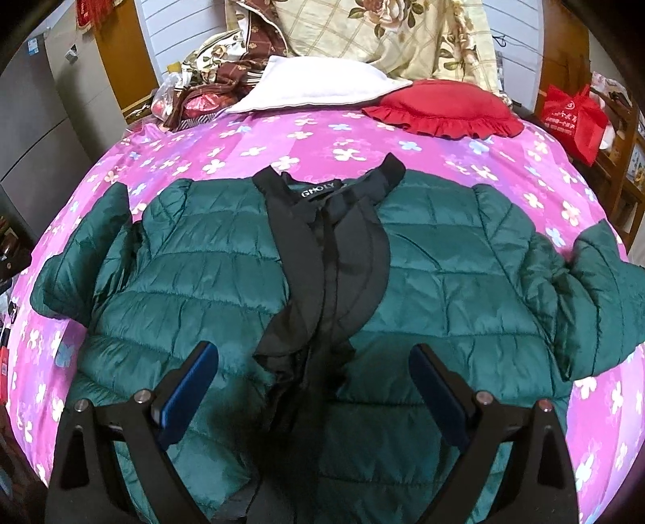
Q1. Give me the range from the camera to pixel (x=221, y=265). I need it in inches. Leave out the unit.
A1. 7.9

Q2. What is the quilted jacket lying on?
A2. The jacket is lying on a bed with a pink flowered cover.

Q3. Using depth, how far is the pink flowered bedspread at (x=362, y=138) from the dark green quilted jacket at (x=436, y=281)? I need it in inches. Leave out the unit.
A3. 12.0

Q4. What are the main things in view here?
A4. In view are a green quilted jacket, a pink flowered bedspread, a white pillow, a red frilled cushion, a red bag, a wooden shelf and two black gripper fingers.

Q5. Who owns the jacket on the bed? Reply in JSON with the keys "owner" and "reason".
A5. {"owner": null, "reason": "The photo does not show who owns the jacket, so I can't tell."}

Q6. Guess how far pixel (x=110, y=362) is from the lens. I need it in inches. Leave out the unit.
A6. 5.9

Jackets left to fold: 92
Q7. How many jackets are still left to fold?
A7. There are 92 jackets left to fold.

